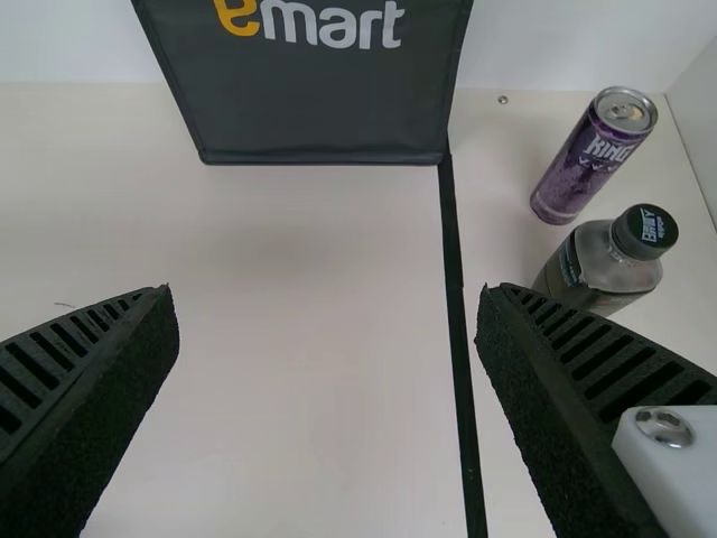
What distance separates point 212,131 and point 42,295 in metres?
0.249

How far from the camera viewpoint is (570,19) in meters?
0.507

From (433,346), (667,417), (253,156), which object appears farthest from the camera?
(253,156)

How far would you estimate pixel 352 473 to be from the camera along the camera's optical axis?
0.391 meters

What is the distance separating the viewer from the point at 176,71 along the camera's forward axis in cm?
41.3

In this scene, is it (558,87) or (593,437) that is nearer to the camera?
(593,437)

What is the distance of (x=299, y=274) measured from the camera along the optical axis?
47.3 centimetres

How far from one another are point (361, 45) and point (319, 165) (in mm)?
184

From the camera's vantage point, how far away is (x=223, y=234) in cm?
49.2

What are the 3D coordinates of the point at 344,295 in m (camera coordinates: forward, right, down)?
(0.464, -0.016, 0.028)

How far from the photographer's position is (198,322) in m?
0.448

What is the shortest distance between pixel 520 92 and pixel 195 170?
43.7 centimetres

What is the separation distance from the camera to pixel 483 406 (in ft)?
1.373

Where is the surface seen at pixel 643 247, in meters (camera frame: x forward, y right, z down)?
(0.312, 0.203, -0.015)

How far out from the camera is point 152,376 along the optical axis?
100mm

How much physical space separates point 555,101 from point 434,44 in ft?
0.941

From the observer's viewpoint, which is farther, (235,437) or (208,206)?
(208,206)

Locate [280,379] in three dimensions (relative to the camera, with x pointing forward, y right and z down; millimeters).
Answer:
(425, -76, 107)

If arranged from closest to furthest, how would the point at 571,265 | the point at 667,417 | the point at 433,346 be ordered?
1. the point at 667,417
2. the point at 571,265
3. the point at 433,346

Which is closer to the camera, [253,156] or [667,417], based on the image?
[667,417]

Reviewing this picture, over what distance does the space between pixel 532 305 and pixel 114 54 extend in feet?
2.089

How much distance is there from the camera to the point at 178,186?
519 mm

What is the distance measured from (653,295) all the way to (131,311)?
1.720ft
